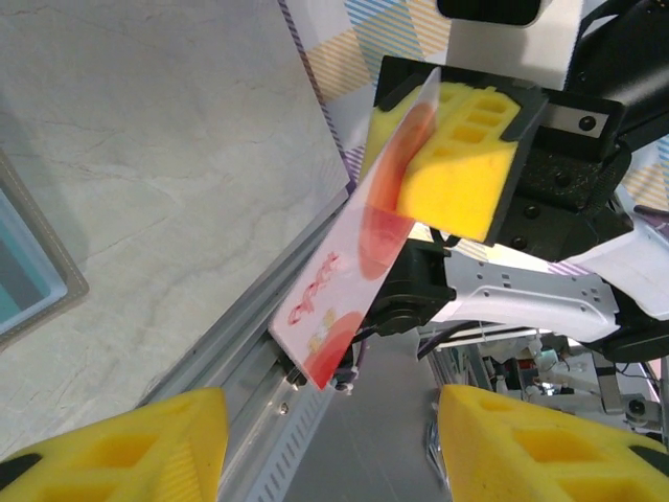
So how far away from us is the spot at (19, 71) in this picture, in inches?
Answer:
9.5
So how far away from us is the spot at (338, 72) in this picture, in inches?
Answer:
26.7
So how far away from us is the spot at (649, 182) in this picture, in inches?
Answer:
23.6
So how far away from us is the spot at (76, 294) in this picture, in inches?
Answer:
9.2
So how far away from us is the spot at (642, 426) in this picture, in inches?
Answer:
29.6
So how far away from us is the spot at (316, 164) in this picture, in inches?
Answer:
22.8
